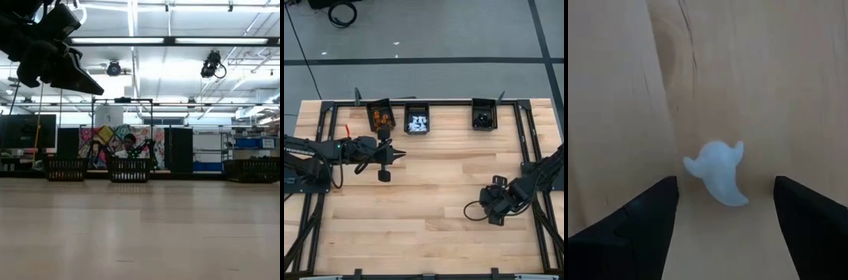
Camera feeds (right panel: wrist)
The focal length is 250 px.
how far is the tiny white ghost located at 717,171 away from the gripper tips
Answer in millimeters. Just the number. 11
